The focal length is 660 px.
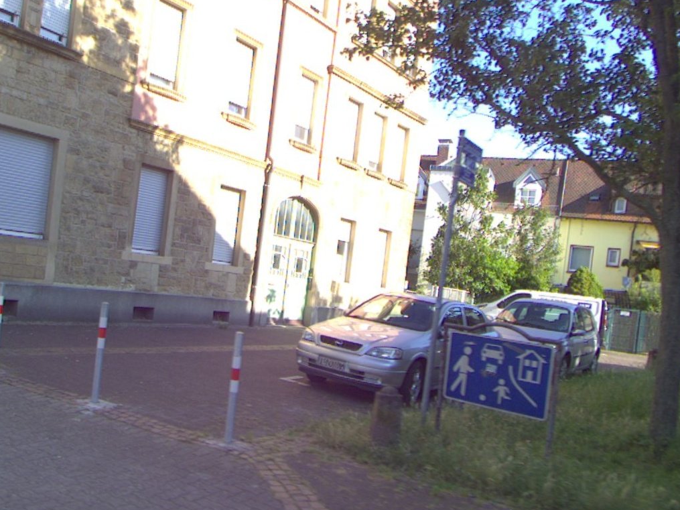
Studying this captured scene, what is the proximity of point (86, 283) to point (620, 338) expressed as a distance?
72.3 ft

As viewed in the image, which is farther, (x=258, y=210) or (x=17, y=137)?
(x=258, y=210)

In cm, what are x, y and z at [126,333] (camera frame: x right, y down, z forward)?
(-409, 145, 1226)

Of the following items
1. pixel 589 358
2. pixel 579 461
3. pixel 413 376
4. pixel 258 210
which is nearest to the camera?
pixel 579 461

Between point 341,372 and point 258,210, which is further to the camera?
point 258,210

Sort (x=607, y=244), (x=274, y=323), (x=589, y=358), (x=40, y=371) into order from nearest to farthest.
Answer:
(x=40, y=371) → (x=589, y=358) → (x=274, y=323) → (x=607, y=244)

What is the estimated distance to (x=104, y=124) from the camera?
12.6 metres

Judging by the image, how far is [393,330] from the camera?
9.32 metres

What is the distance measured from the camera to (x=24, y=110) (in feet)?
36.6

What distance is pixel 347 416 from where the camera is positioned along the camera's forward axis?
8.05m

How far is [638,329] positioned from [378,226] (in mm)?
17589

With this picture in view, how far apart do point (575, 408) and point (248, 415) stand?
560 cm

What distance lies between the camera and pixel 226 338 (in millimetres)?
13857

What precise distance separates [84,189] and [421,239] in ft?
95.3

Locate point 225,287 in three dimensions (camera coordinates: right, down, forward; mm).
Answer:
(-2790, 744, 15787)

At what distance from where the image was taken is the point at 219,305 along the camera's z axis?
51.2 ft

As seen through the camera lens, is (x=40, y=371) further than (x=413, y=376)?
No

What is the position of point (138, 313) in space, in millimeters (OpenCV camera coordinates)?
(-4365, 1216, 13842)

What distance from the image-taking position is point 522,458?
648 cm

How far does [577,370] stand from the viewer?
47.7ft

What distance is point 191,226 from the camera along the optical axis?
581 inches

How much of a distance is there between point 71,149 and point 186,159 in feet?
9.72

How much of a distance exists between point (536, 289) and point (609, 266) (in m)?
9.99
